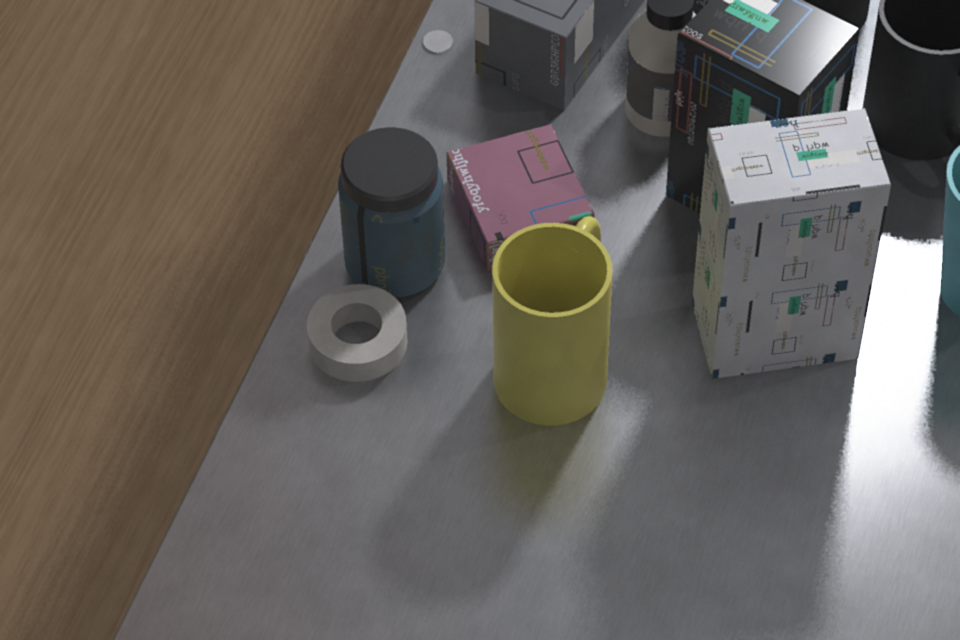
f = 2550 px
[request] how far is it the point at (135,12) to the box at (514,187)
Tell me briefly.
[reply] I'd say 1.28m.
[request] Depth estimate for the bottle at (654,64), please. Tell me briefly.
[reply] The camera is 1.64m from the bottle at (654,64).
[request] Looking at this photo, what's the depth of the jar at (392,211)? Tell me briefly.
[reply] 1.55m, roughly.
[request] Camera-wise, the point at (135,12) or the point at (253,605), which is closer? Tell me briefly.
[reply] Looks like the point at (253,605).
[request] Are the camera and the box at (514,187) separated by more than 1m? Write 1 for yes and 0 for no.
[reply] 1
[request] From this vantage point, how far off is the point at (910,17)? Tell me briefly.
[reply] Its depth is about 1.67m.
[request] If I drew a straight line from the point at (910,17) to the bottle at (654,64), how long would it be? Tell me briefly.
[reply] Around 0.18m, point to point.
[request] Looking at this photo, what's the depth of the point at (234,312)? Tell me briefly.
[reply] About 2.56m.
